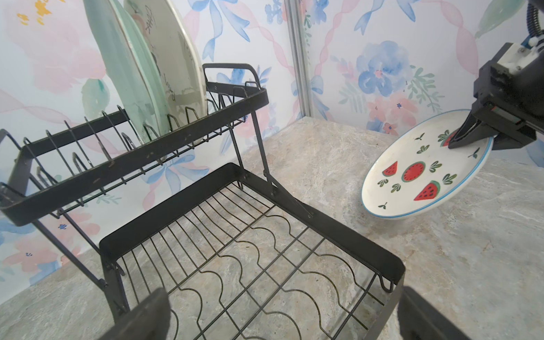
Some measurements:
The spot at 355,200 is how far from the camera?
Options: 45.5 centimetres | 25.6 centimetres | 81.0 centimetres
45.5 centimetres
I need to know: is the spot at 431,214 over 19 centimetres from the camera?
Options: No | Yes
Yes
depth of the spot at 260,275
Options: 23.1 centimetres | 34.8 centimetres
34.8 centimetres
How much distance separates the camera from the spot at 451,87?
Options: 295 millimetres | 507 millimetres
507 millimetres
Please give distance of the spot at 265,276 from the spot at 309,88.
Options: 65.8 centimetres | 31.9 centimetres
65.8 centimetres
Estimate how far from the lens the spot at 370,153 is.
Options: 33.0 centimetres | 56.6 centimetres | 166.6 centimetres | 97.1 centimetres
56.6 centimetres
